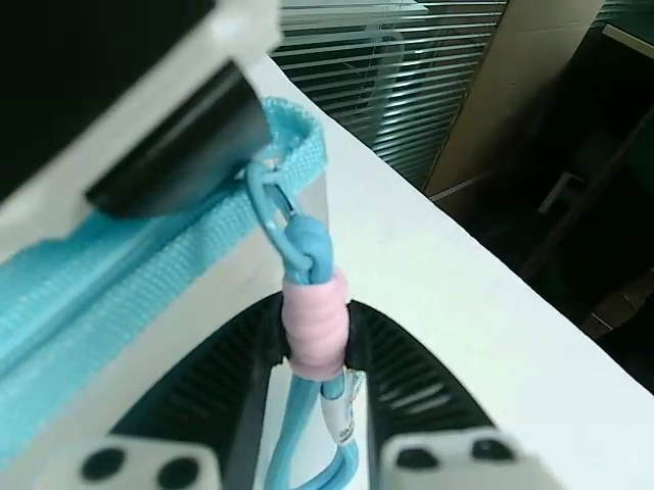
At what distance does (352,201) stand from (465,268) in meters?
0.12

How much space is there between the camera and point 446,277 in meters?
0.39

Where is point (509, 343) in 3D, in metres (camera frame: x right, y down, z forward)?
(0.133, 0.076, 0.358)

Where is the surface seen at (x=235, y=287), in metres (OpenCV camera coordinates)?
(-0.073, 0.030, 0.327)

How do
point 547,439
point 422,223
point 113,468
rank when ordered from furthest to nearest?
point 422,223, point 547,439, point 113,468

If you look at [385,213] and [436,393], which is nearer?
[436,393]

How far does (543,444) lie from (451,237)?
18.5 centimetres

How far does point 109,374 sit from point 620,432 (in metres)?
0.34

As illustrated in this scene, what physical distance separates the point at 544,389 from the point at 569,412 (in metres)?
0.02

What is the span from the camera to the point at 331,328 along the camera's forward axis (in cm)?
11.8

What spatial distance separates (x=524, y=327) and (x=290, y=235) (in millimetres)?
312

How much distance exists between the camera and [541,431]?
0.31 metres

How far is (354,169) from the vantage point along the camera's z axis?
455 millimetres

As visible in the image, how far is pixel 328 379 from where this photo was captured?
0.13 m

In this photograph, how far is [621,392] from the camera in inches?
13.93

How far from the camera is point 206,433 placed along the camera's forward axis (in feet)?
0.27

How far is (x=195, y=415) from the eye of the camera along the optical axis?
0.282 ft

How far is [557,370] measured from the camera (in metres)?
0.35

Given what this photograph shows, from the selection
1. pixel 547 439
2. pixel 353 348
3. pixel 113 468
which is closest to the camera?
pixel 113 468

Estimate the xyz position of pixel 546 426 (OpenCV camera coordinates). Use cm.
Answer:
(14.3, 12.4, 31.7)

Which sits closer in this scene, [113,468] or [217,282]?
[113,468]

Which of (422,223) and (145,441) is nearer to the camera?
(145,441)
